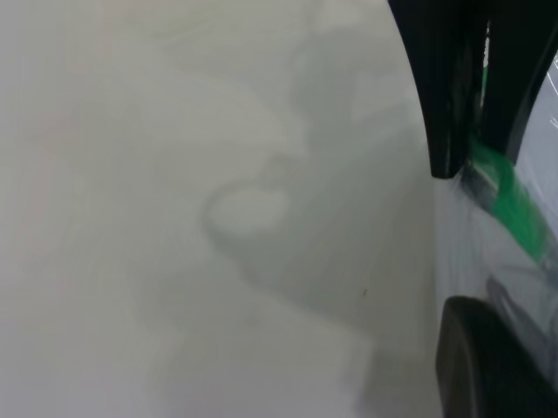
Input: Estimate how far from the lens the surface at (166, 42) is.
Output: 41.0 cm
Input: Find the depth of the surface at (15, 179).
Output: 36.3 cm
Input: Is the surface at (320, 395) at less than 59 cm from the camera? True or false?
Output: True
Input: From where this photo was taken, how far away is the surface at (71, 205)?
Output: 34.9 cm
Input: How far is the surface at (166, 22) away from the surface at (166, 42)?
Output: 2.1 cm
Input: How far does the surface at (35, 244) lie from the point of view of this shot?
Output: 33.7 cm
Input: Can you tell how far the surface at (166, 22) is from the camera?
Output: 42.0 cm
